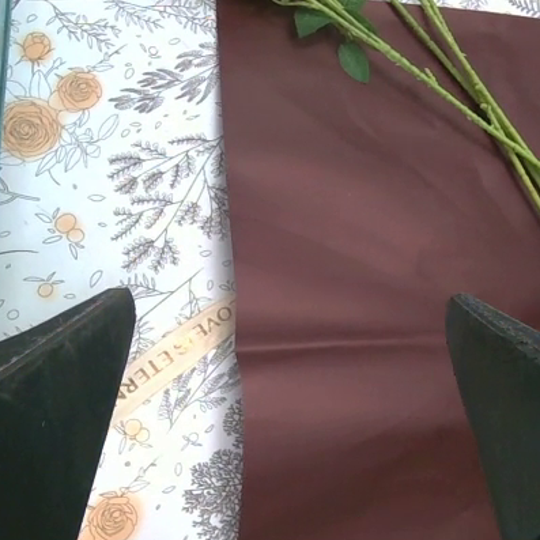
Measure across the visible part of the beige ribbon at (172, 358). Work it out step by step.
Real size ≈ 2.4 cm
Edges: (159, 341), (182, 372)
Size in the image = sqrt((182 - 159)^2 + (372 - 341)^2) = 39 px
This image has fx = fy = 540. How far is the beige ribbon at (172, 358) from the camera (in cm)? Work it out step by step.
Depth = focal length * real size / size in the image = 540 * 2.4 / 39 = 33.2 cm
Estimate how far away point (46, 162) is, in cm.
33.2
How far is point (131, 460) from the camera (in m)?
0.31
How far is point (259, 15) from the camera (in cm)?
38.5
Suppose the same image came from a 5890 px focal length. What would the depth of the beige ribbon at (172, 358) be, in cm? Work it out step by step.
Depth = focal length * real size / size in the image = 5890 * 2.4 / 39 = 362.5 cm
